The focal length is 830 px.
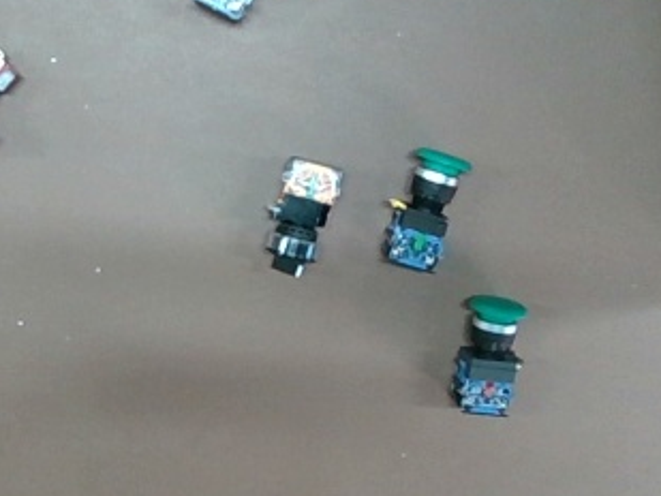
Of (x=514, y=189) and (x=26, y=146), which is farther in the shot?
(x=514, y=189)

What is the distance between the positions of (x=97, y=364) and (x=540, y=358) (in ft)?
1.027

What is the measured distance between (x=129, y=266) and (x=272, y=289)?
0.101 m

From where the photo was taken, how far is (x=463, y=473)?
2.030ft

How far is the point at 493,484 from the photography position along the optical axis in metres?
0.623

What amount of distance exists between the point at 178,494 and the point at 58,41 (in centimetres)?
33.0

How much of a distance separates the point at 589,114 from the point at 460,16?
0.111 metres

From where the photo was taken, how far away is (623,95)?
0.590 metres

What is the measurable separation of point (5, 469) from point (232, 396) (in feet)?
0.567

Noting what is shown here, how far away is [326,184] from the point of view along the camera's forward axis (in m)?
0.550

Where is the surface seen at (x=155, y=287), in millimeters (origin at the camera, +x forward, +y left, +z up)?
(564, 122, -27)

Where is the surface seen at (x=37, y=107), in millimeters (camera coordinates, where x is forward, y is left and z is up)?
(533, 196, 94)

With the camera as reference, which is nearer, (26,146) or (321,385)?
(26,146)

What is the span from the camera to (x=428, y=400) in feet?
1.988

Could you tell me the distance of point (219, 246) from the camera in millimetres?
566

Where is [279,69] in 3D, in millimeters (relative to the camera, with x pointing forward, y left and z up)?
(553, 35, 119)

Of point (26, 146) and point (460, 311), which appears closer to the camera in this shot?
point (26, 146)

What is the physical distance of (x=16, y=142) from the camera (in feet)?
1.754

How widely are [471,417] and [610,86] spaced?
248mm

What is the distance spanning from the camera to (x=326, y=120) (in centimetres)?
56.3

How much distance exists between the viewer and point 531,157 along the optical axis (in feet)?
1.927
